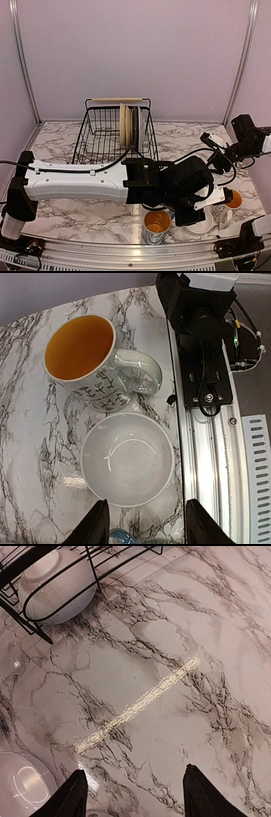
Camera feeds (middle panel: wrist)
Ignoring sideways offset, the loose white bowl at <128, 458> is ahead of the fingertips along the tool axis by 15.5 centimetres.
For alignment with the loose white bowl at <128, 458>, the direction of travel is left.
